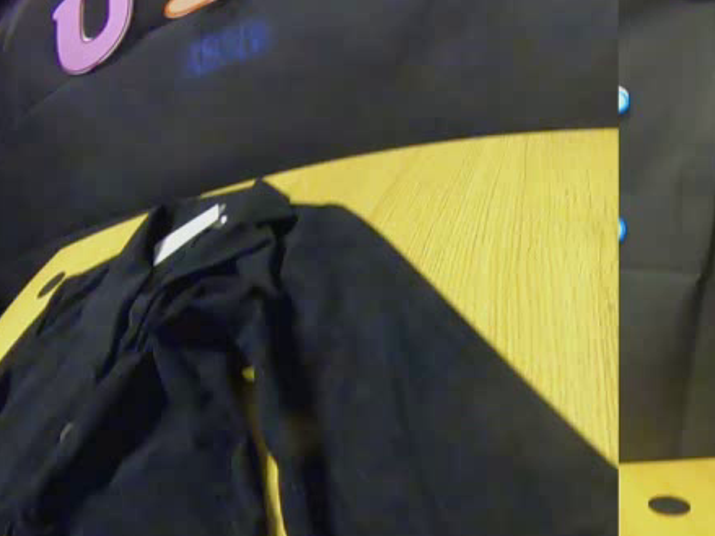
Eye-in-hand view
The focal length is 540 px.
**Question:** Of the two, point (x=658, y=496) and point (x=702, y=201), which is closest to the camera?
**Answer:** point (x=658, y=496)

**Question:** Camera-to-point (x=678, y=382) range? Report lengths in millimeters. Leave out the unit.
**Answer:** 698

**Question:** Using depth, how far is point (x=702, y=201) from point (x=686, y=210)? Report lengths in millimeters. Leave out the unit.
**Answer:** 35

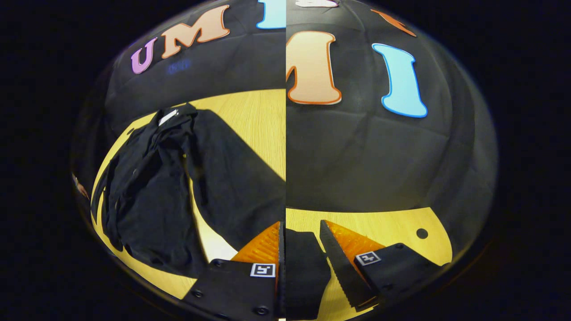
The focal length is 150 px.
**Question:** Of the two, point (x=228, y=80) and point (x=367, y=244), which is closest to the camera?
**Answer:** point (x=367, y=244)

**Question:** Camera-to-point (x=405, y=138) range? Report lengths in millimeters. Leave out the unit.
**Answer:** 278

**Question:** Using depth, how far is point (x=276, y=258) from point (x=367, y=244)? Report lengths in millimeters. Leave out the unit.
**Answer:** 63

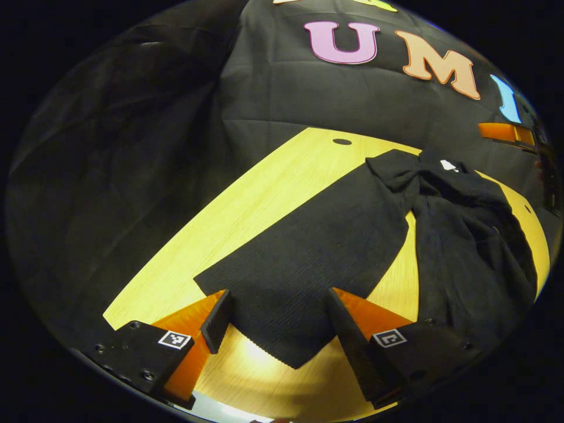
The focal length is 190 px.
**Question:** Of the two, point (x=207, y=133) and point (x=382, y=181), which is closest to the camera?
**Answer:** point (x=382, y=181)

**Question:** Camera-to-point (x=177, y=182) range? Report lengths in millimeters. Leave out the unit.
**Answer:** 528

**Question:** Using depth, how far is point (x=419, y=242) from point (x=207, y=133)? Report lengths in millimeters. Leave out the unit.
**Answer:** 735

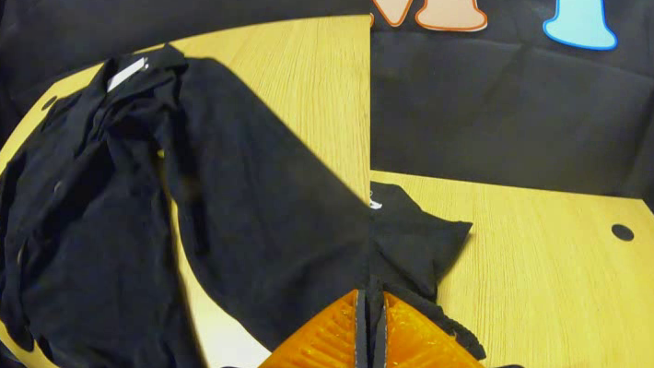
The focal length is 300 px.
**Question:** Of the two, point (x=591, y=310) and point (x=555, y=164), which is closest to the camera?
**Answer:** point (x=591, y=310)

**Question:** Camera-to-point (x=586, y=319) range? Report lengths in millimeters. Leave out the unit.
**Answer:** 247

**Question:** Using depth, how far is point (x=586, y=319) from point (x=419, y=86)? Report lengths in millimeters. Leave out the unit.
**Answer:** 566

